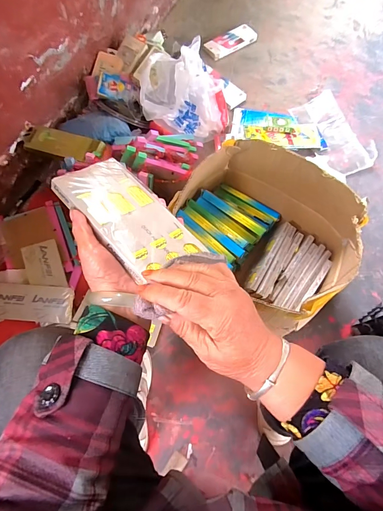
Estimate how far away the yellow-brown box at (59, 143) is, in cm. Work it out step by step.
Opposite edges: (27, 136), (101, 154)
Actual size ≈ 20.5 cm
Size in the image = √((101 − 27)² + (154 − 136)²) = 76 px
Focal length ≈ 310 px
Depth = focal length × actual size ÷ size in the image = 310 × 20.5 ÷ 76 = 83.6 cm
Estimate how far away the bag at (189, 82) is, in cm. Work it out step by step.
Opposite edges: (163, 52), (199, 140)
Actual size ≈ 27.5 cm
Size in the image = √((199 − 163)² + (140 − 52)²) = 95 px
Depth = focal length × actual size ÷ size in the image = 310 × 27.5 ÷ 95 = 89.7 cm
